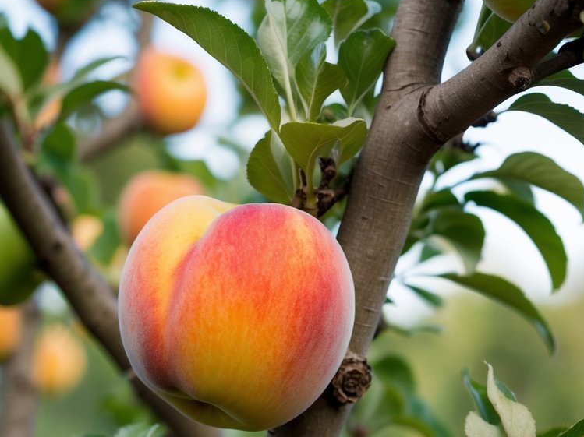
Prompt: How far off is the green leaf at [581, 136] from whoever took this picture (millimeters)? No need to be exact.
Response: 438 mm

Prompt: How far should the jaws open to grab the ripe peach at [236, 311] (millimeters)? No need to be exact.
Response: 72 mm

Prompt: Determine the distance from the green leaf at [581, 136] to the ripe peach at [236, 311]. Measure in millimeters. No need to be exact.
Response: 133 mm

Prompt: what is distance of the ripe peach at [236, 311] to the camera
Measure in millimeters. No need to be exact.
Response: 403 mm

